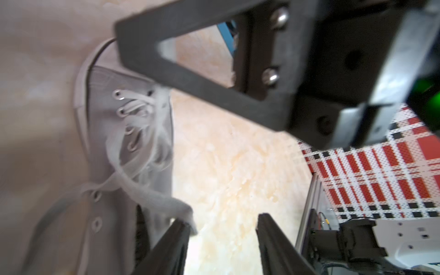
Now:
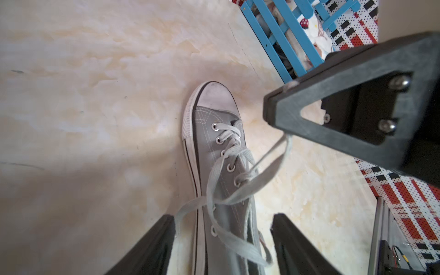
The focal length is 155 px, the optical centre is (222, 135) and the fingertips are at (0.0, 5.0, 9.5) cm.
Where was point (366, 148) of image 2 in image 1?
[249, 105]
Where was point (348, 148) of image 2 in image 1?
[229, 105]
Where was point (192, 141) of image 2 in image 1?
[85, 111]
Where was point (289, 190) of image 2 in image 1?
[228, 170]
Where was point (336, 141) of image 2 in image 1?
[215, 96]
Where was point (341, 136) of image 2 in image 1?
[220, 90]
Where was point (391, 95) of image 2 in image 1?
[271, 36]
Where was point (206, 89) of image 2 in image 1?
[112, 46]
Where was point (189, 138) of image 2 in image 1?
[81, 109]
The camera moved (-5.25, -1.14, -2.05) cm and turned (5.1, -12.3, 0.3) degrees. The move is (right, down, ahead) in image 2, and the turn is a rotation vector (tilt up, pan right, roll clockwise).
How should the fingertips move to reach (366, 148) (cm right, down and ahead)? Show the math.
Match in image 1: (249, 105)
Lens distortion: small
Corrected for the turn = (249, 105) rotated by (-5.1, 12.3, -0.3) degrees = (284, 117)
Disparity in x = 284 - 366 = -82 px
Pixels from centre = 284 - 222 = 62 px
Depth = (focal length * move right - pixels from centre * move ahead) / disparity = (155 * (-5.25) - 62 * (-2.05)) / (-82) = (-813.75 - (-127.1)) / (-82) = -686.65 / (-82) = 8.4 cm
Right of the camera = (x - centre x) * depth / focal length = (366 - 222) * 8.4 / 155 = 7.8 cm
Down from the camera = (y - centre y) * depth / focal length = (148 - 135) * 8.4 / 155 = 0.7 cm
From the fingertips = (right, down, depth) - fingertips = (7.8, 0.7, 8.4) - (0.0, 5.0, 9.5) = (7.8, -4.3, -1.1) cm
Between the fingers? no
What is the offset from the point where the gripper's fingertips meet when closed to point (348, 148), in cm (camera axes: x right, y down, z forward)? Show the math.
Match in image 1: (229, 105)
Lens distortion: small
Corrected for the turn = (229, 105) rotated by (-5.1, 12.3, -0.3) degrees = (263, 118)
Disparity in x = 263 - 348 = -85 px
Pixels from centre = 263 - 222 = 41 px
Depth = (focal length * move right - pixels from centre * move ahead) / disparity = (155 * (-5.25) - 41 * (-2.05)) / (-85) = (-813.75 - (-84.05)) / (-85) = -729.7 / (-85) = 8.6 cm
Right of the camera = (x - centre x) * depth / focal length = (348 - 222) * 8.6 / 155 = 7.0 cm
Down from the camera = (y - centre y) * depth / focal length = (148 - 135) * 8.6 / 155 = 0.7 cm
From the fingertips = (right, down, depth) - fingertips = (7.0, 0.7, 8.6) - (0.0, 5.0, 9.5) = (7.0, -4.3, -0.9) cm
Between the fingers? no
